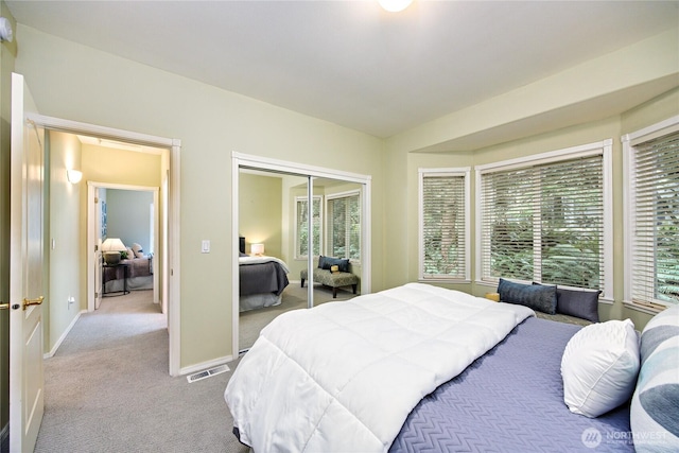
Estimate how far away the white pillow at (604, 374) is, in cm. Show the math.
Edges: (597, 322), (597, 417)
Physical size ≈ 32.8 cm
Apparent size = 417 - 322 = 95 px
Focal length ≈ 270 px
Distance from the camera = focal length × physical size / apparent size = 270 × 32.8 / 95 = 93.2 cm
